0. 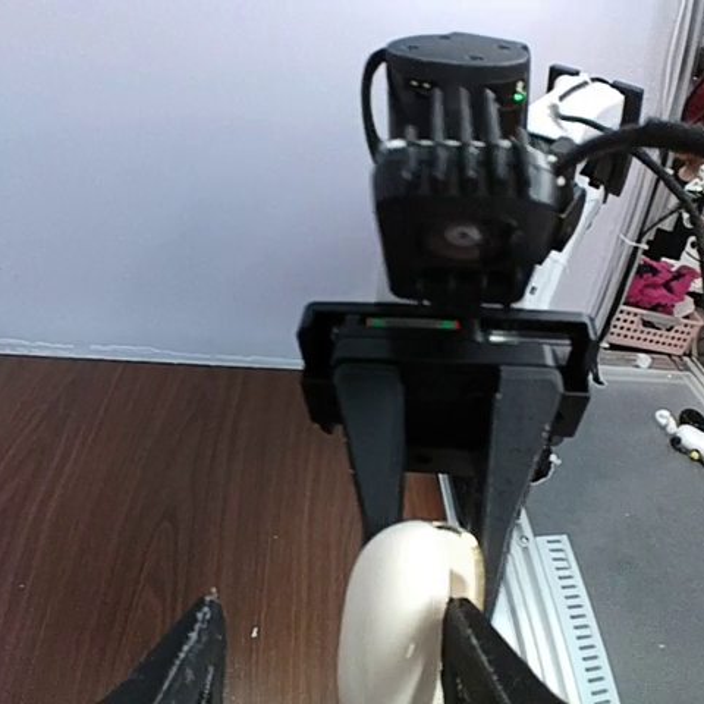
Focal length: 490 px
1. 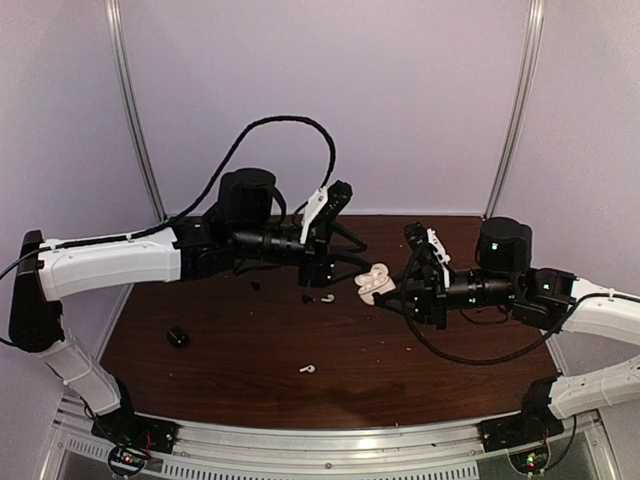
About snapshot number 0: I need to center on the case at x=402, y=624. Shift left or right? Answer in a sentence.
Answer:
Aligning the TCP with the case at x=402, y=624 requires a shift to the right.
